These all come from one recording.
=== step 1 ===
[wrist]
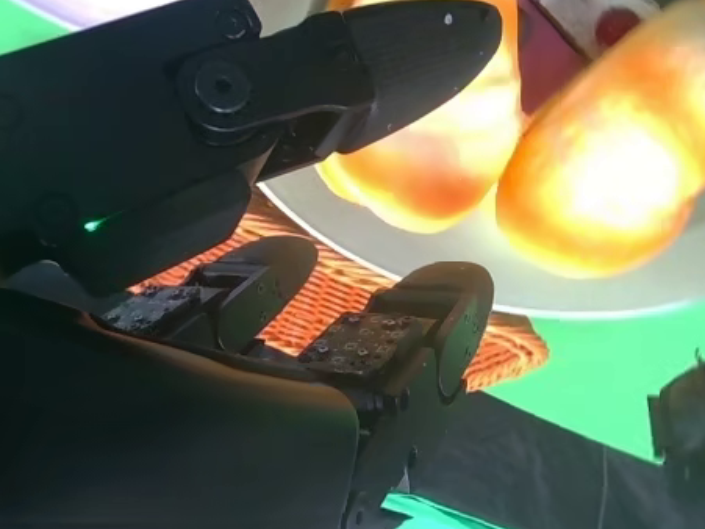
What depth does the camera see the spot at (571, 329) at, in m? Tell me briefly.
0.472 meters or so.

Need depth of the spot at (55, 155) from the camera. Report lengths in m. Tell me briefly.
0.071 meters from the camera.

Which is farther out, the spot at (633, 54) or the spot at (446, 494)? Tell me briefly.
That would be the spot at (446, 494).

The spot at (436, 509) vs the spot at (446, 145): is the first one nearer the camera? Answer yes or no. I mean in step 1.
No

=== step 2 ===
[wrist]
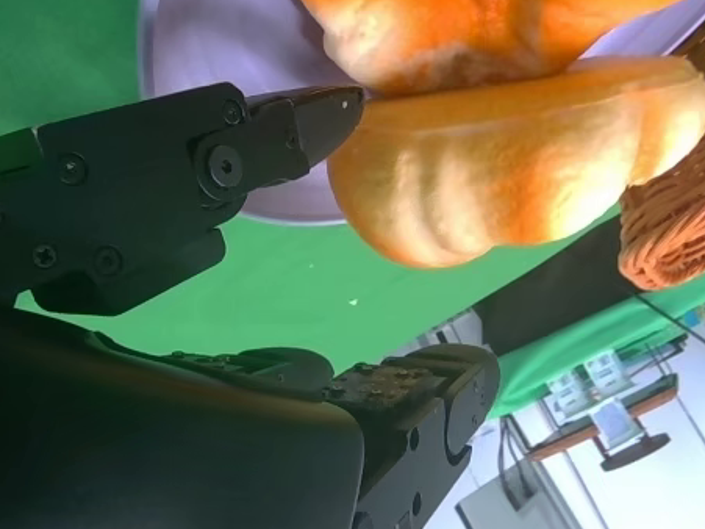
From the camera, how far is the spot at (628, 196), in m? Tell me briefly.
Close to 0.259 meters.

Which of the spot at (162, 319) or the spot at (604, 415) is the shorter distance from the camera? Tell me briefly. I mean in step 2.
The spot at (162, 319) is closer to the camera.

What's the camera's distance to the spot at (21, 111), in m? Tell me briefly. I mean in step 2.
Roughly 0.154 meters.

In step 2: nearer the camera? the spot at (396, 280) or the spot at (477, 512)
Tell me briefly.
The spot at (396, 280) is nearer the lens.

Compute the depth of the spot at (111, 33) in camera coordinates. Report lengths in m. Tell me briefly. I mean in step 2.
0.147 meters, roughly.

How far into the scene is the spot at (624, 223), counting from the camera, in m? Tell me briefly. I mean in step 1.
0.172 meters, roughly.

